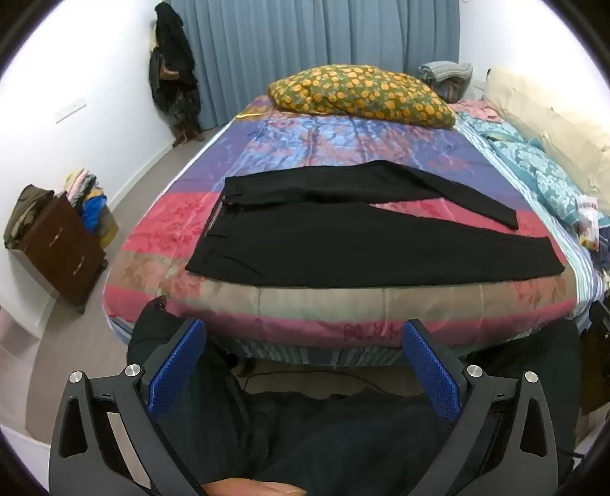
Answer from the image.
Between the surface at (x=166, y=145) and the surface at (x=498, y=234), what's closest to the camera?

the surface at (x=498, y=234)

Find a yellow-spotted pillow and give the pixel.

(x=362, y=95)

Which of the surface at (x=399, y=92) or the surface at (x=197, y=81) is the shorter distance from the camera?

the surface at (x=399, y=92)

Tell me the distance between the camera and the colourful bedspread @ (x=343, y=141). [mm]

818 mm

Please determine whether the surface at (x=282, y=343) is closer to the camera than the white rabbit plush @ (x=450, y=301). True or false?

not found

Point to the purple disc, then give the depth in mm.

can't see any purple disc

